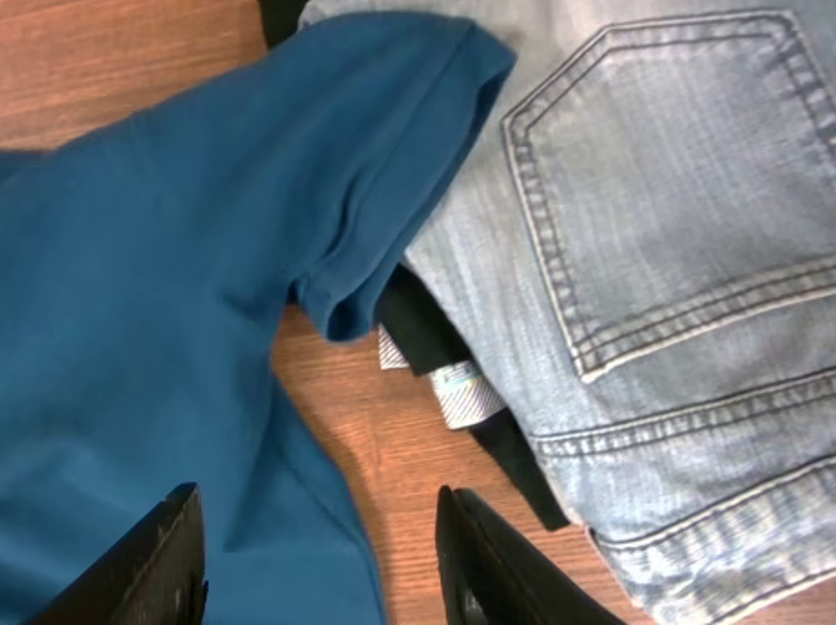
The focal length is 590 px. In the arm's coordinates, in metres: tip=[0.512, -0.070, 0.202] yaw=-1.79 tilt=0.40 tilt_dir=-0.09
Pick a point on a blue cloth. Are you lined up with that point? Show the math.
Blue cloth: pixel (22, 299)
Spot straight below the gripper: (357, 354)
Error right in the image ≈ -0.162 m
Error up in the image ≈ 0.027 m
Image right, in the arm's axes = (cos(yaw), sin(yaw)) = (cos(-1.79), sin(-1.79)) = (-0.217, -0.976)
Image up, in the arm's axes = (-sin(yaw), cos(yaw)) = (0.976, -0.217)
Move = error right × image right + error up × image up = -0.162 × (-0.217, -0.976) + 0.027 × (0.976, -0.217) = (0.062, 0.152) m
Target = tip + move = (0.512, -0.070) + (0.062, 0.152) = (0.574, 0.082) m
Distance to move = √(0.062² + 0.152²) = 0.164 m
Lined up (within 0.02 m)? 0.164 ≥ 0.02, so no
